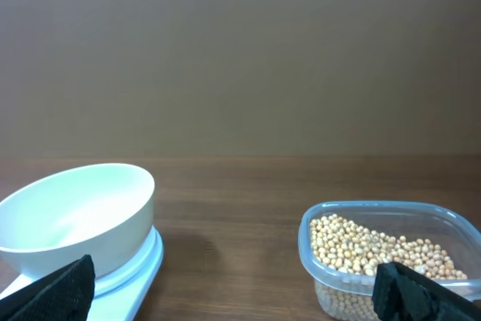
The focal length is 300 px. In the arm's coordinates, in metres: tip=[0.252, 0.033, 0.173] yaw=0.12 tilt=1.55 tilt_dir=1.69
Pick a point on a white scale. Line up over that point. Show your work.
White scale: at (122, 286)
Going straight down, the gripper lands: below the picture
Gap right in the picture: about -0.133 m
Gap up in the picture: about 0.152 m
Picture right, in the arm's axes = (cos(yaw), sin(yaw)) = (cos(0.12), sin(0.12)) = (0.993, 0.120)
Picture up, in the arm's axes = (-sin(yaw), cos(yaw)) = (-0.120, 0.993)
Move = gap right * picture right + gap up * picture up = -0.133 * (0.993, 0.120) + 0.152 * (-0.120, 0.993) = (-0.150, 0.135) m
Target = tip + move = (0.252, 0.033) + (-0.150, 0.135) = (0.102, 0.168) m
Distance to move = sqrt((-0.150)^2 + 0.135^2) = 0.202 m
Lined up already (within 0.02 m)? 0.202 >= 0.02, so no
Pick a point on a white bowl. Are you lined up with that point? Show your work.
White bowl: at (80, 213)
Going straight down, the gripper lands: below the picture
Gap right in the picture: about -0.218 m
Gap up in the picture: about 0.252 m
Picture right, in the arm's axes = (cos(yaw), sin(yaw)) = (cos(0.12), sin(0.12)) = (0.993, 0.120)
Picture up, in the arm's axes = (-sin(yaw), cos(yaw)) = (-0.120, 0.993)
Move = gap right * picture right + gap up * picture up = -0.218 * (0.993, 0.120) + 0.252 * (-0.120, 0.993) = (-0.247, 0.224) m
Target = tip + move = (0.252, 0.033) + (-0.247, 0.224) = (0.005, 0.257) m
Distance to move = sqrt((-0.247)^2 + 0.224^2) = 0.333 m
Lined up (within 0.02 m)? 0.333 >= 0.02, so no
